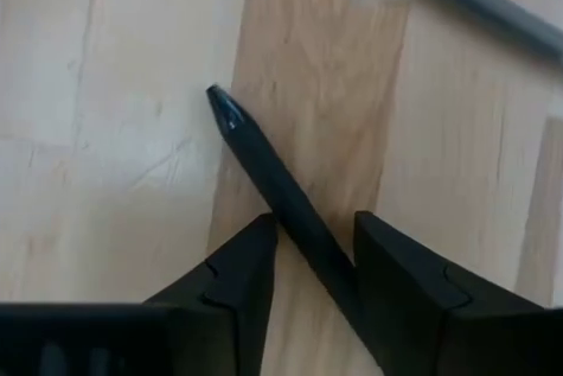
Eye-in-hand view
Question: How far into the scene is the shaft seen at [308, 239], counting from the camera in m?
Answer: 0.092 m.

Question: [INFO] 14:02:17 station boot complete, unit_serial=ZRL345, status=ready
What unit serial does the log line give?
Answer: ZRL345

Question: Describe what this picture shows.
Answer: A slim black pen-like object lies diagonally on a light wooden surface near two dark gripper fingers, with part of a blurry grey rod in the top right corner.

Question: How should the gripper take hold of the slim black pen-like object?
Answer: Pinch it gently across its narrow sides.

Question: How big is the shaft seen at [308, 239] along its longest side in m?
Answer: 0.066 m.

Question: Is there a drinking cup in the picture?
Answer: No, there is no cup.

